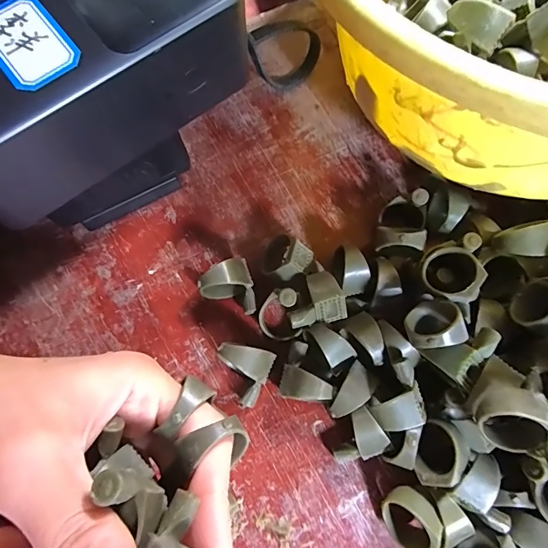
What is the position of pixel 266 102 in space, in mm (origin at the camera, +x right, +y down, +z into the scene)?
(-5, -109, 241)

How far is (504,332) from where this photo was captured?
0.18 m

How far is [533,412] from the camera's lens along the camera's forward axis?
0.14 metres

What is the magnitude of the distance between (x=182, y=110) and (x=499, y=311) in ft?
0.58

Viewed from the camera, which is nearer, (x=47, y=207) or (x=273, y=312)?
(x=47, y=207)

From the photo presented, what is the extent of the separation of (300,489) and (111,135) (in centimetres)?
18.1

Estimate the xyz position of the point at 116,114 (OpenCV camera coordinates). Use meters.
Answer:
(-0.061, -0.061, 0.146)

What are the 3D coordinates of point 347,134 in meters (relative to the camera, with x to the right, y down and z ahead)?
(0.046, -0.086, 0.235)

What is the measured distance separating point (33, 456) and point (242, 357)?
0.297ft

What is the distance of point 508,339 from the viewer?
179 mm

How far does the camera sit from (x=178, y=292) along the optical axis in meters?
0.21

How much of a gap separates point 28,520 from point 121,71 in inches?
5.39

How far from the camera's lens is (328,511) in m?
0.18

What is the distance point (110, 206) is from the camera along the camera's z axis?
0.20 m

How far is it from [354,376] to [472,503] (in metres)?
0.07

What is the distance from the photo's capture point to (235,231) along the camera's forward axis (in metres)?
0.22

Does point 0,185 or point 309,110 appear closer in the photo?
point 0,185

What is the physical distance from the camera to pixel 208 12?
137 millimetres

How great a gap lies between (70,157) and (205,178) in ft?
0.29

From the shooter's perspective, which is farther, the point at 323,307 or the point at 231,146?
the point at 231,146

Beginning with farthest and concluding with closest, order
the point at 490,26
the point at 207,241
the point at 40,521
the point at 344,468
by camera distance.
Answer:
the point at 207,241 → the point at 344,468 → the point at 490,26 → the point at 40,521

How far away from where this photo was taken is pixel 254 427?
7.52 inches

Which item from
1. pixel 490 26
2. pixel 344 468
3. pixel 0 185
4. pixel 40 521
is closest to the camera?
pixel 40 521
